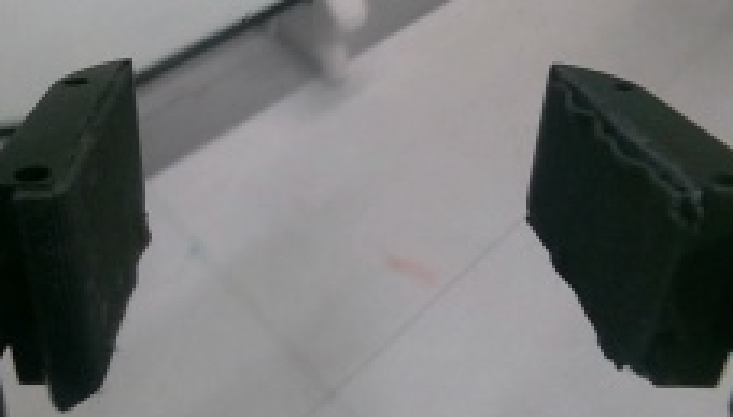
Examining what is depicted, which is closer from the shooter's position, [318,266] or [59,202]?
[59,202]

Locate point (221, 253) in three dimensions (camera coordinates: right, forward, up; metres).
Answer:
(-0.038, 0.178, -0.012)

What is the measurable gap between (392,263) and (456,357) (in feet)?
0.095

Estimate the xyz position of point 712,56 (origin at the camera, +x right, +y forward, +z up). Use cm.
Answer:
(12.9, 27.6, 5.8)

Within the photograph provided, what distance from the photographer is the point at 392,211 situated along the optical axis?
0.198m

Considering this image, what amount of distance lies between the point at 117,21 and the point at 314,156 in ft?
0.223

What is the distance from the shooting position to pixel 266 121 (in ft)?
0.675

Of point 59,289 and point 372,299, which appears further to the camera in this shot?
point 372,299

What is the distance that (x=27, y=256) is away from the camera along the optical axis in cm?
7.5

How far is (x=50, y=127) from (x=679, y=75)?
23.8 cm

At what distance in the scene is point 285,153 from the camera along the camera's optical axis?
20.1 cm

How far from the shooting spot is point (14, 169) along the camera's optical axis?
7.6 cm

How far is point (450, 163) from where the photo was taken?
0.701ft

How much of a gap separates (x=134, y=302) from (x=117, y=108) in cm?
8.0

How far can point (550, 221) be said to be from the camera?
0.112 meters

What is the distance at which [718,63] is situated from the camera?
0.899ft

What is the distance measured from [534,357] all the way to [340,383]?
0.051 m

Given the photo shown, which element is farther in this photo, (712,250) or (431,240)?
(431,240)

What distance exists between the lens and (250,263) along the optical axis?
7.01 inches

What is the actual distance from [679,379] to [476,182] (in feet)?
0.405

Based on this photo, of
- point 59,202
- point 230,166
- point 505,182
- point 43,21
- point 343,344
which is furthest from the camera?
point 505,182

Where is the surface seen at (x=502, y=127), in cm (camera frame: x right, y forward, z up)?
(4.2, 22.7, 2.6)

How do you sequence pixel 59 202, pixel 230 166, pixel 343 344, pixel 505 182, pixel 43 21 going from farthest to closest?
pixel 505 182, pixel 230 166, pixel 343 344, pixel 43 21, pixel 59 202
